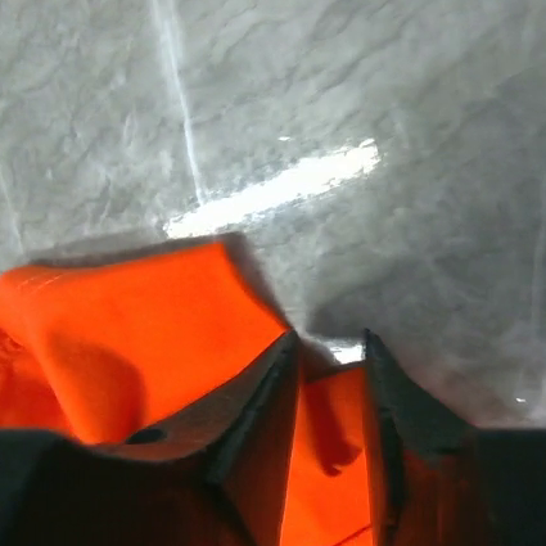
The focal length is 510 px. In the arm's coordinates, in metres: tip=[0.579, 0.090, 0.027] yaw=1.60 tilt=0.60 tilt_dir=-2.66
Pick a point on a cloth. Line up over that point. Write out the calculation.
Cloth: at (89, 355)
Spot straight below the gripper: (335, 336)
Offset right in the picture ≈ -0.082 m
Offset up in the picture ≈ -0.012 m
Picture right, in the arm's axes = (cos(yaw), sin(yaw)) = (cos(1.60), sin(1.60)) = (-0.029, 1.000)
Picture up, in the arm's axes = (-sin(yaw), cos(yaw)) = (-1.000, -0.029)
Move = offset right × picture right + offset up × picture up = -0.082 × (-0.029, 1.000) + (-0.012) × (-1.000, -0.029) = (0.014, -0.082) m
Goal = tip + move = (0.579, 0.090) + (0.014, -0.082) = (0.593, 0.008) m
Distance to move = √(0.014² + (-0.082)²) = 0.083 m
Lined up to begin with (within 0.02 m)? 0.083 ≥ 0.02, so no
